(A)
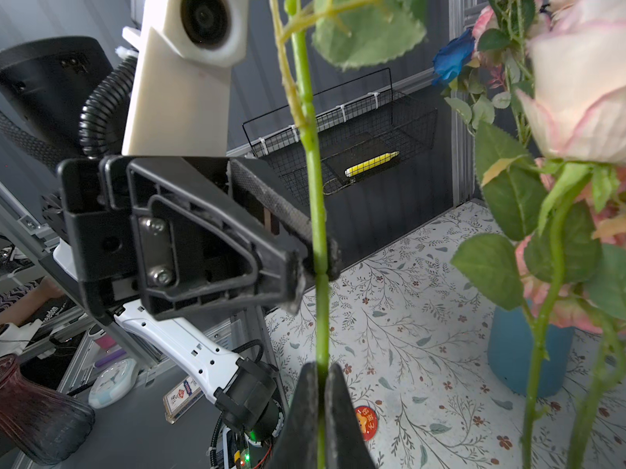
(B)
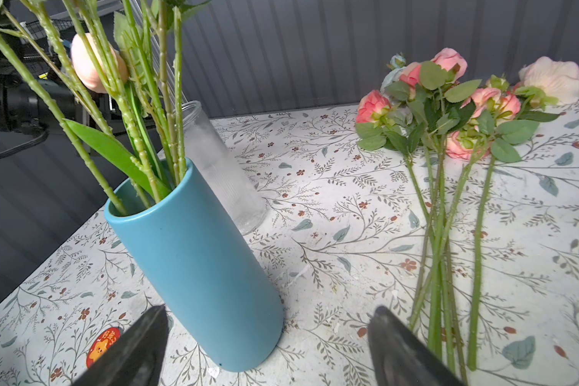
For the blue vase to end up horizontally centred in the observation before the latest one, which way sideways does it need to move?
left
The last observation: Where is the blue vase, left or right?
left
